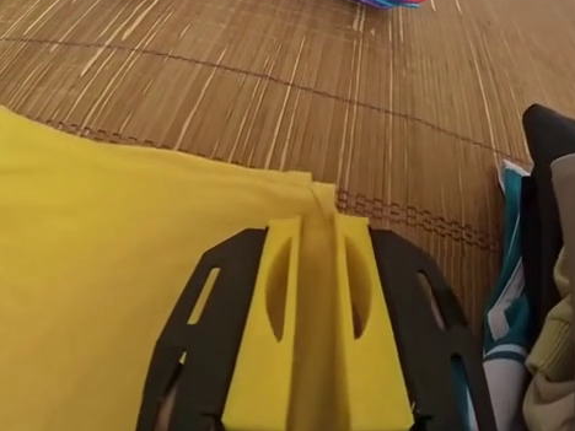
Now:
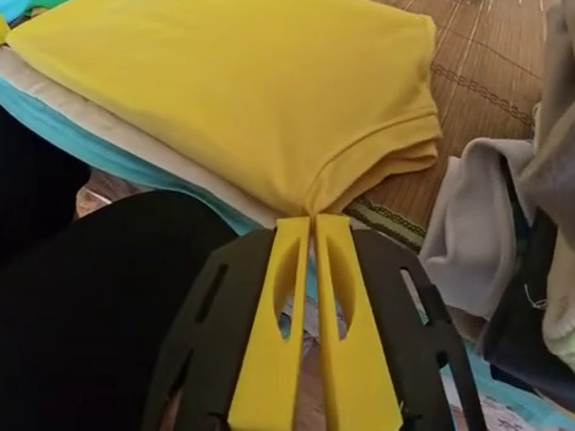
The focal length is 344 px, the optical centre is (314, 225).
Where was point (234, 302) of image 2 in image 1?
on the gripper
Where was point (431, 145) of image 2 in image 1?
hidden
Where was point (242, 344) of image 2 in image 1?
on the gripper
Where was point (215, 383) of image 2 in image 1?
on the gripper
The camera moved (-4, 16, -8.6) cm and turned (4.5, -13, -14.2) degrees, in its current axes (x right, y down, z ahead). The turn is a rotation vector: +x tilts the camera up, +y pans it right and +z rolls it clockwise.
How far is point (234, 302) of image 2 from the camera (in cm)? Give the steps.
Match in image 1: it moves with the camera, so can't triangulate
Depth by eye ≈ 8.3 cm
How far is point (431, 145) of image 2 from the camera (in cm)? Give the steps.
Match in image 1: hidden, so can't triangulate
Depth by eye ≈ 22.5 cm
